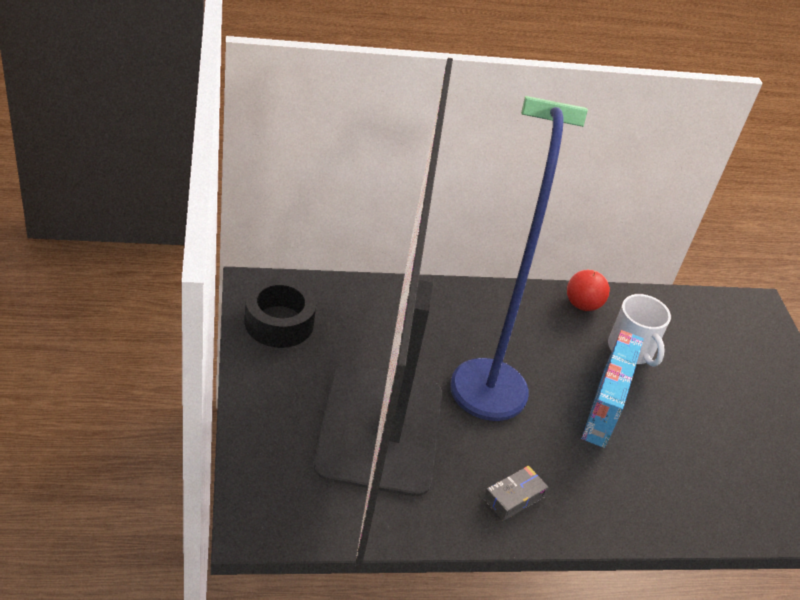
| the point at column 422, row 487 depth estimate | 4.6 ft |
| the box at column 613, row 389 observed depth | 4.9 ft |
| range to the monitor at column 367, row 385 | 5.0 ft |
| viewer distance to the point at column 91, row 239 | 9.3 ft |
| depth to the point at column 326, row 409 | 4.9 ft |
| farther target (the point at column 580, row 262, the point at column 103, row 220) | the point at column 103, row 220 |
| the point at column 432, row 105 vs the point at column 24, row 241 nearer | the point at column 432, row 105 |
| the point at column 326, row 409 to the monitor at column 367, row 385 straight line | 0.3 ft |
